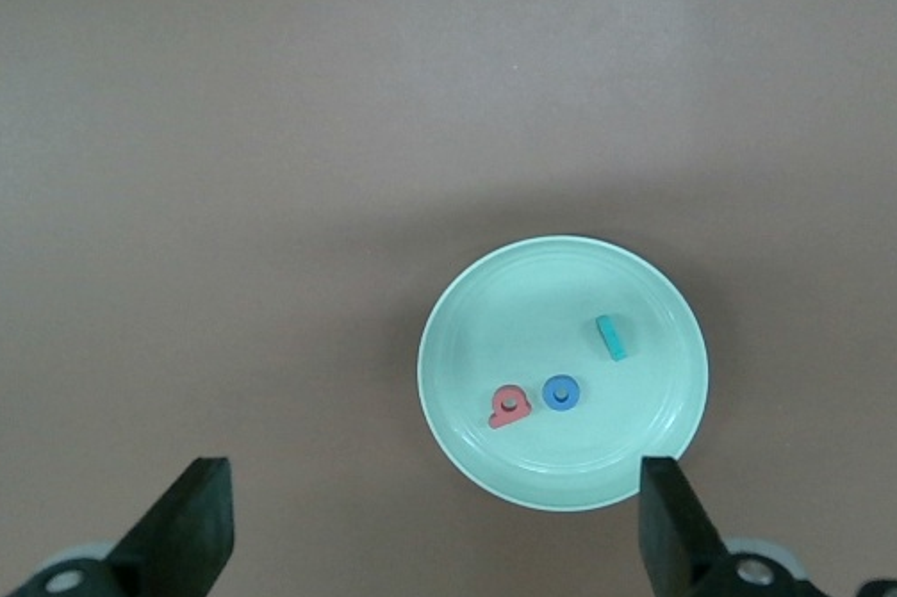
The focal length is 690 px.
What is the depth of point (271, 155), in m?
0.493
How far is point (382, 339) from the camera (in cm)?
50.6
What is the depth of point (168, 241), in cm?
50.9
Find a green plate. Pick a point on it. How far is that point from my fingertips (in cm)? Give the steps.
Where the fingertips would meet: at (438, 472), depth: about 16.4 cm
Green plate: at (514, 319), depth: about 49.0 cm
Ahead = object depth - fingertip depth = 49.0 - 16.4 = 32.6 cm
Right of the fingertips: about 3.3 cm
Down from the fingertips: about 1.5 cm
Straight-line distance = sqrt(ahead^2 + right^2 + down^2) = sqrt(32.6^2 + 3.3^2 + 1.5^2) = 32.8 cm
